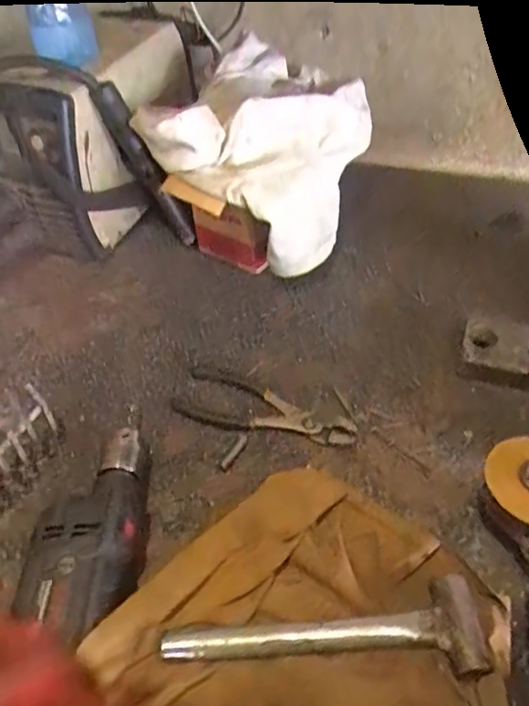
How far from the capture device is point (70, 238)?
0.716 m

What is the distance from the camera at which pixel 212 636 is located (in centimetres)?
42.6

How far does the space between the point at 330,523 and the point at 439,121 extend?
2.052ft

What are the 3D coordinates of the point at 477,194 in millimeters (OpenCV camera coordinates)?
(286, -213, 741)

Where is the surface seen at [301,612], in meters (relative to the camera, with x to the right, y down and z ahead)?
(0.030, 0.212, 0.450)

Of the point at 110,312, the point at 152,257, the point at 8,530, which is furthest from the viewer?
the point at 152,257

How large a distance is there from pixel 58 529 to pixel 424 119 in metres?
0.731

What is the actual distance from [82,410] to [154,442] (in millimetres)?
92

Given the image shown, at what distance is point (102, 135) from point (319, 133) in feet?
0.823

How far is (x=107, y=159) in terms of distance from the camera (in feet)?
2.237

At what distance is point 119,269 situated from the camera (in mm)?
726

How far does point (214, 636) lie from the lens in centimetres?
42.7

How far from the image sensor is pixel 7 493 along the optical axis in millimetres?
540

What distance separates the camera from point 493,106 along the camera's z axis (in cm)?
81.0

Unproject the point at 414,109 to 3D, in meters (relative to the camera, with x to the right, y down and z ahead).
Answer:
(0.217, -0.353, 0.798)

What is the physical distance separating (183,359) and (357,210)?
0.287 metres

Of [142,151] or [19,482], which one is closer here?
[19,482]

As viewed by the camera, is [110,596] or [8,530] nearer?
[110,596]

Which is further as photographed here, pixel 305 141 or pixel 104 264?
pixel 104 264

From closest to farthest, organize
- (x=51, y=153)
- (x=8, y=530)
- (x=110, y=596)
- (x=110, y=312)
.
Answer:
(x=110, y=596) → (x=8, y=530) → (x=51, y=153) → (x=110, y=312)

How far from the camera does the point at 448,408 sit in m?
0.586

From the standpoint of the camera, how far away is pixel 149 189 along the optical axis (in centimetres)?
70.3

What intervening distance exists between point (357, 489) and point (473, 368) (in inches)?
7.28
